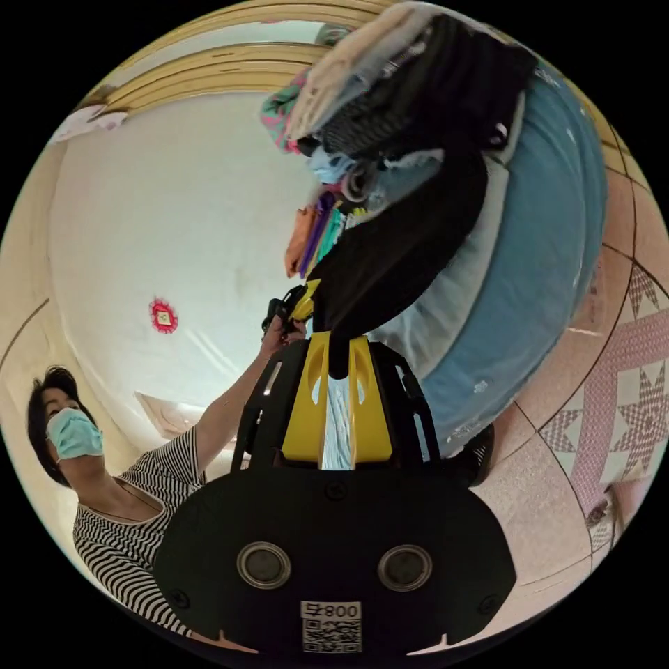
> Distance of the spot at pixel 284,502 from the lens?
Close to 4.1 centimetres.
